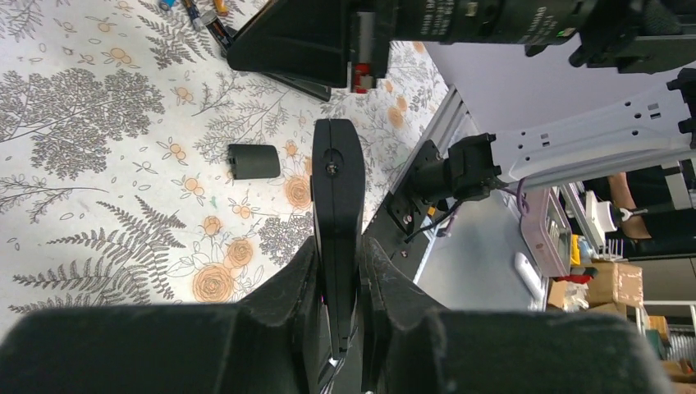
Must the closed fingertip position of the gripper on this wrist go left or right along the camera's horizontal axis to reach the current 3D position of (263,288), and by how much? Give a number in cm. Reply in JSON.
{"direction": "left", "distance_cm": 2.0}

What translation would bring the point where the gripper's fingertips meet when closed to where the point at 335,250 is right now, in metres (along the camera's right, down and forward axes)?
(-0.002, -0.005, -0.050)

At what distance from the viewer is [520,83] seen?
0.729 m

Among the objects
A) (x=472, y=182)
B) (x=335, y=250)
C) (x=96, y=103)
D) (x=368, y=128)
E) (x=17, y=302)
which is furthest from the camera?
(x=368, y=128)

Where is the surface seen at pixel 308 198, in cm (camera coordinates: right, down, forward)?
(-5.1, -0.3, 43.7)

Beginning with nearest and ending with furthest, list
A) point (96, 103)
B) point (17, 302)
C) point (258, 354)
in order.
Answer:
1. point (258, 354)
2. point (17, 302)
3. point (96, 103)

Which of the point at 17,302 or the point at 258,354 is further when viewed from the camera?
the point at 17,302

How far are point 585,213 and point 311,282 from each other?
1426mm

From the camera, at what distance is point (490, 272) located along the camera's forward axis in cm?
72.9

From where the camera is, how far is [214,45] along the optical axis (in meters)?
0.388

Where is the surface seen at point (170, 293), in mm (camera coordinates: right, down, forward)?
(-157, 81, 307)

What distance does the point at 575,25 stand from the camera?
0.192 m

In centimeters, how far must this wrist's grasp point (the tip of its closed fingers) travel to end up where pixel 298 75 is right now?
13.0

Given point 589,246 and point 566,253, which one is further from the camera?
point 589,246

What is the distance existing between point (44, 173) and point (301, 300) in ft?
0.946

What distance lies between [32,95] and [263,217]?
0.706 ft

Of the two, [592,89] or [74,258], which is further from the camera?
[592,89]

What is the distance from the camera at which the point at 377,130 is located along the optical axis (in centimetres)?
56.2

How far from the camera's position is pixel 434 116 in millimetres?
704

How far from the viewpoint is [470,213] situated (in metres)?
0.723

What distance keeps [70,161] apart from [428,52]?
0.691m

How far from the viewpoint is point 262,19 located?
20.2 centimetres

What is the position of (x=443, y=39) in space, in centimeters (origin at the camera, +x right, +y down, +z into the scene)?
(5.4, -9.2, 20.1)

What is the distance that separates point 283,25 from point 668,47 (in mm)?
211

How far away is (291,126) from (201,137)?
11.9cm

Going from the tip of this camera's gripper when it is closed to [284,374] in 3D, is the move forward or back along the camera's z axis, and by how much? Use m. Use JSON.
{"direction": "back", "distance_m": 0.093}

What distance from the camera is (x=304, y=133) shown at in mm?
453
